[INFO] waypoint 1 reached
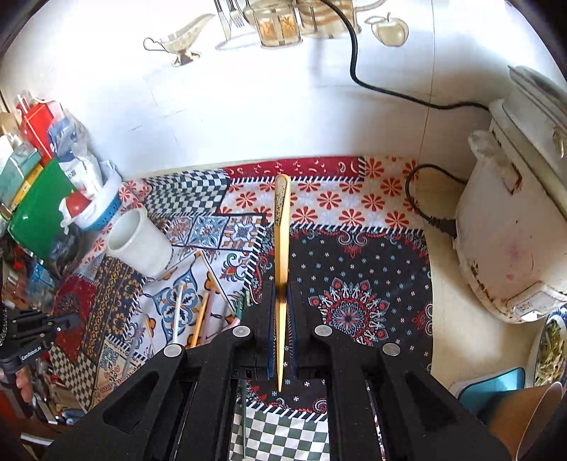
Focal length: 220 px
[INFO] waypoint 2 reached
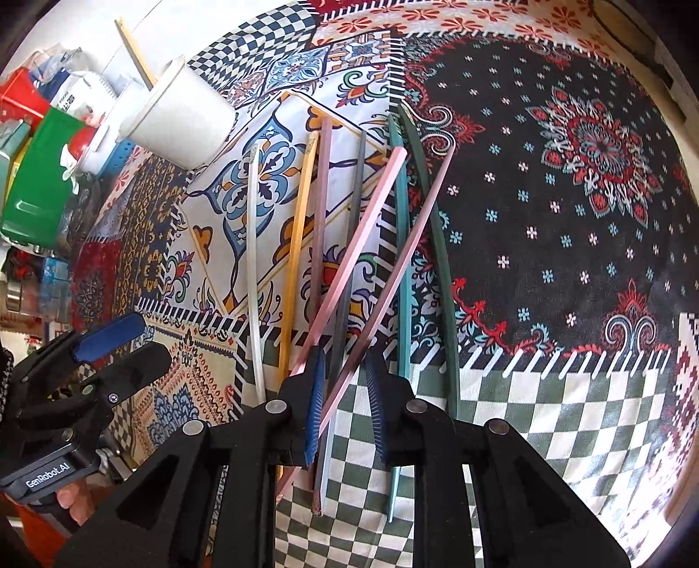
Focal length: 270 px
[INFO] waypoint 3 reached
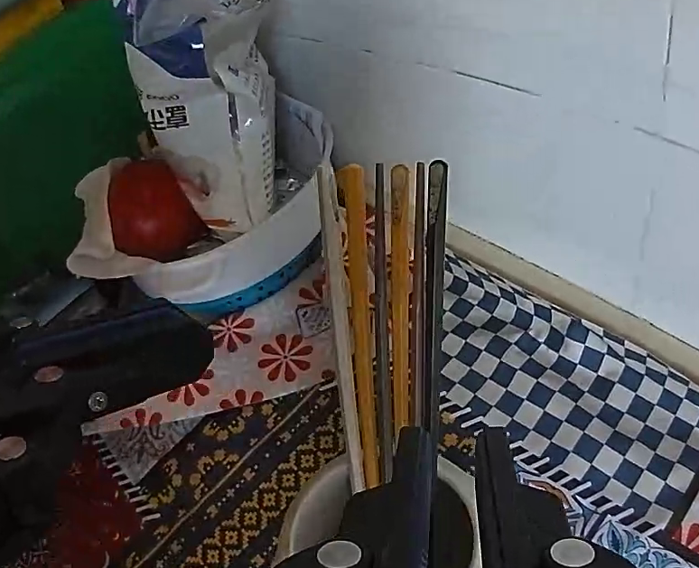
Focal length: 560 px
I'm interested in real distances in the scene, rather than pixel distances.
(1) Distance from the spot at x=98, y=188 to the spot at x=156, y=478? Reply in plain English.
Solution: Straight-line distance, the spot at x=156, y=478 to the spot at x=98, y=188: 21.0 centimeters.
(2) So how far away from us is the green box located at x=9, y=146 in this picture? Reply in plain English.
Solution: The green box located at x=9, y=146 appears at a camera distance of 39.9 centimeters.
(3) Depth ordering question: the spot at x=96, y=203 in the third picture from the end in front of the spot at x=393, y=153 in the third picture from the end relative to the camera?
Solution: Nope
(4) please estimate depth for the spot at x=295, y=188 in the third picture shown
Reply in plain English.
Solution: Measured from the camera, the spot at x=295, y=188 in the third picture shown is 39.2 centimeters away.
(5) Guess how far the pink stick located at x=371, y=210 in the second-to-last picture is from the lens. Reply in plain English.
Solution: The z-distance from the camera to the pink stick located at x=371, y=210 in the second-to-last picture is 13.0 centimeters.
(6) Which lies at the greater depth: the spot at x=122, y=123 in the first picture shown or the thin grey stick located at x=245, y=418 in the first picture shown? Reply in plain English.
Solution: As for the spot at x=122, y=123 in the first picture shown and the thin grey stick located at x=245, y=418 in the first picture shown, the farther away is the spot at x=122, y=123 in the first picture shown.
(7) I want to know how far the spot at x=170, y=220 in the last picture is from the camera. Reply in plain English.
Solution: The spot at x=170, y=220 in the last picture sits 38.4 centimeters from the camera.
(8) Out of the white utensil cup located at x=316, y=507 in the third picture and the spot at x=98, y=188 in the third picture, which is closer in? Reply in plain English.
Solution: The nearer to the camera, of the white utensil cup located at x=316, y=507 in the third picture and the spot at x=98, y=188 in the third picture, is the white utensil cup located at x=316, y=507 in the third picture.
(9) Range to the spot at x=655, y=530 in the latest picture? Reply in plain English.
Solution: In camera coordinates, the spot at x=655, y=530 in the latest picture has a depth of 25.5 centimeters.
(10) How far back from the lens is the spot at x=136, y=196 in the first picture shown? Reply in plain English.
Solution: The camera sees the spot at x=136, y=196 in the first picture shown at a depth of 49.5 centimeters.
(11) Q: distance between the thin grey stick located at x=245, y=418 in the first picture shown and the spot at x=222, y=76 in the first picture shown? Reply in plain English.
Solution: A straight line from the thin grey stick located at x=245, y=418 in the first picture shown to the spot at x=222, y=76 in the first picture shown would be 45.8 centimeters long.
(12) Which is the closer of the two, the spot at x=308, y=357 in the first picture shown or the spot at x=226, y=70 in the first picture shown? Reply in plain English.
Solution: Of the spot at x=226, y=70 in the first picture shown and the spot at x=308, y=357 in the first picture shown, the one nearer the lens is the spot at x=308, y=357 in the first picture shown.
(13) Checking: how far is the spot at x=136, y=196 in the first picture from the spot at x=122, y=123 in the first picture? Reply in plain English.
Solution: The direct distance between the spot at x=136, y=196 in the first picture and the spot at x=122, y=123 in the first picture works out to 21.1 centimeters.
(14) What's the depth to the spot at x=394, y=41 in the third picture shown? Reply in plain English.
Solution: From where the picture was taken, the spot at x=394, y=41 in the third picture shown is about 32.0 centimeters away.
